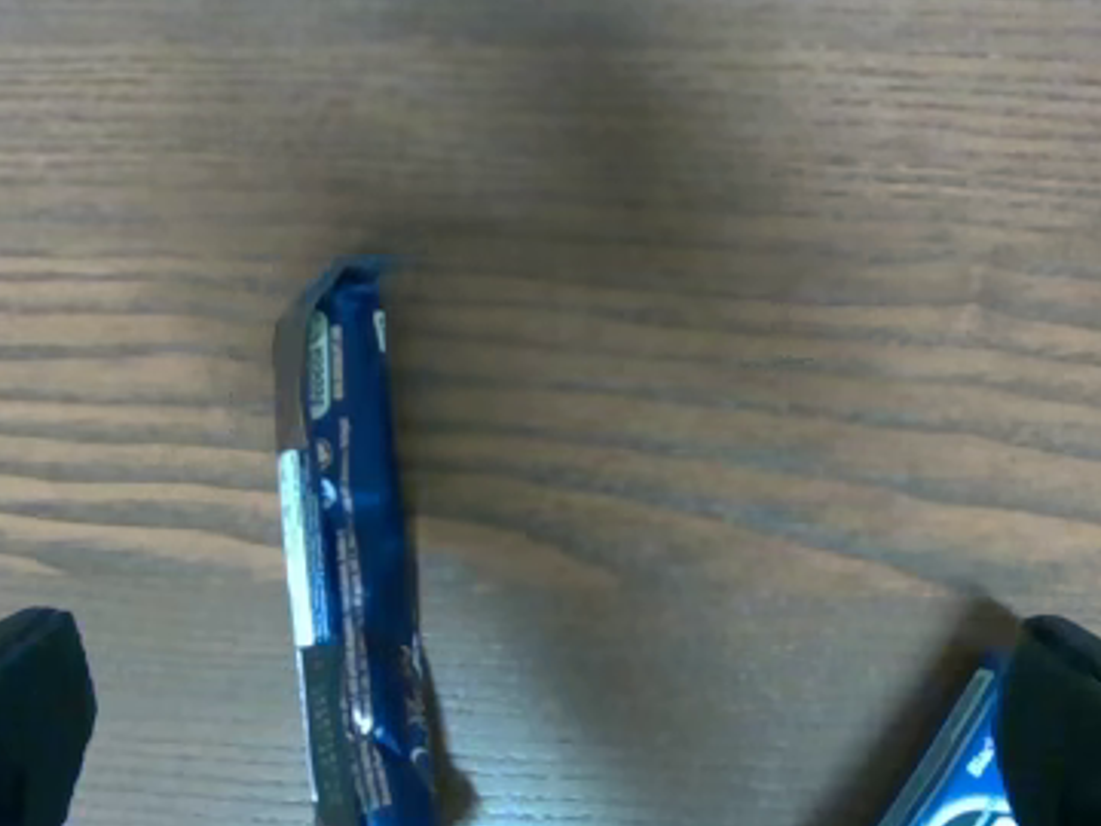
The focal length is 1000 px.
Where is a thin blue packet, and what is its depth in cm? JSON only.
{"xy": [350, 533], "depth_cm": 21.3}
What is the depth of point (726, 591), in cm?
23.4
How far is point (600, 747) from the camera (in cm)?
22.6
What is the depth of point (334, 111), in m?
0.269
